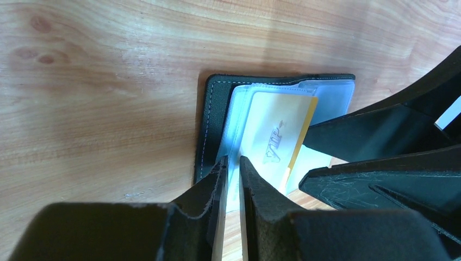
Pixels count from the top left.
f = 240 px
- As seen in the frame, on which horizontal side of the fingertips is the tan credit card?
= right
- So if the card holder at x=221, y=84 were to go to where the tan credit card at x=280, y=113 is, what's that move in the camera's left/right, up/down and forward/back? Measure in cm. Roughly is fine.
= 4 to the right, 1 down and 3 forward
